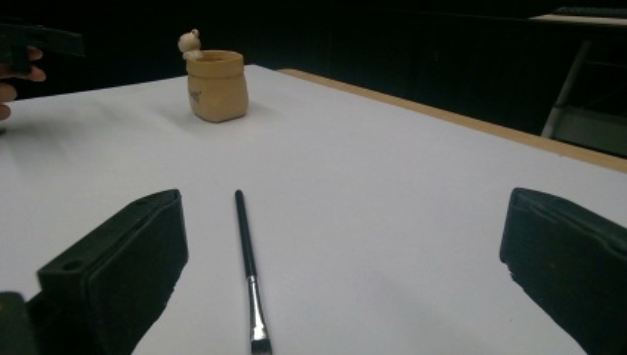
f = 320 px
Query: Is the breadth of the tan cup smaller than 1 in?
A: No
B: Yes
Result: A: No
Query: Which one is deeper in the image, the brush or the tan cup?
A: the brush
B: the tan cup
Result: B: the tan cup
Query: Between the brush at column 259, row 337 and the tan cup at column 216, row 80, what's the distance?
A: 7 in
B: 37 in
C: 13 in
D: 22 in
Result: C: 13 in
